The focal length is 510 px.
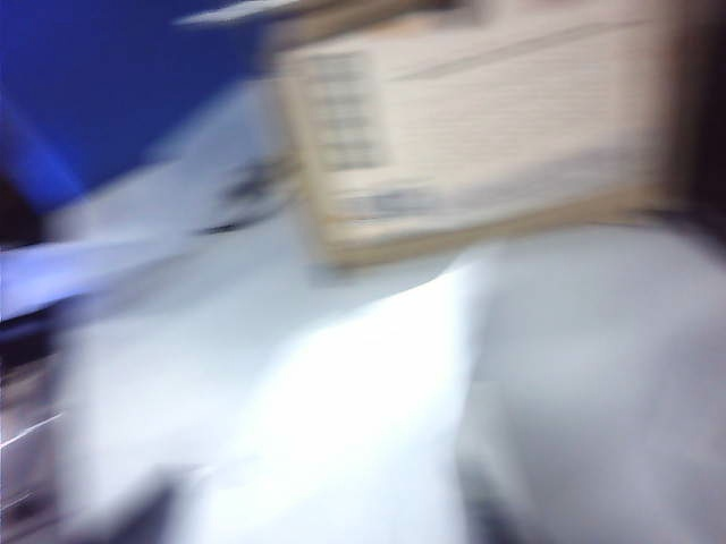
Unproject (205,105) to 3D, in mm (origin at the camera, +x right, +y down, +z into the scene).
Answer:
(-141, -141, 445)

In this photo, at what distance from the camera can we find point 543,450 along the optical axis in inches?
8.94

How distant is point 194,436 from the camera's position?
27.5cm

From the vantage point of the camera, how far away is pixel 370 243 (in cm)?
30.3

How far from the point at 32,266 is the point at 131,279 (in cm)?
6.2

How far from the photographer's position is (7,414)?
0.318 meters

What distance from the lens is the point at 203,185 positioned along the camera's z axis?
1.337 ft

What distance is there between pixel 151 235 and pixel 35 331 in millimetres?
102

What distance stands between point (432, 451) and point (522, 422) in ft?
0.142

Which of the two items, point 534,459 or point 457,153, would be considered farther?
point 457,153

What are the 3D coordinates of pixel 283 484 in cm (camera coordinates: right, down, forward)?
(-4.1, 10.2, 24.6)

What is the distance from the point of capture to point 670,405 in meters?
0.226

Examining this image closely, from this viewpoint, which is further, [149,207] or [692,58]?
[149,207]

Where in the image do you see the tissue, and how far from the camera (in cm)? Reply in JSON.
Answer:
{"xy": [340, 419], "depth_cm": 26.0}

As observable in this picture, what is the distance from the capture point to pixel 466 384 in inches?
10.05

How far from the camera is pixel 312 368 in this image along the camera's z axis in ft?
0.932

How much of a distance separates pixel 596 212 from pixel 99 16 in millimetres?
368

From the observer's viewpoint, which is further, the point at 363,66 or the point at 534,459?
the point at 363,66
